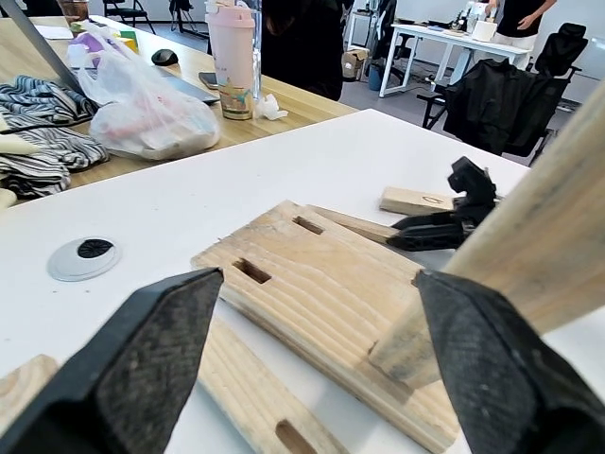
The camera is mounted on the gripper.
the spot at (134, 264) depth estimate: 0.267 metres.
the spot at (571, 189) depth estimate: 0.071 metres.
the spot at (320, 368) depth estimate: 0.204 metres.
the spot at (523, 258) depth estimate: 0.087 metres.
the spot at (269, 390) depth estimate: 0.178 metres.
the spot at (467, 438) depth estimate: 0.067 metres.
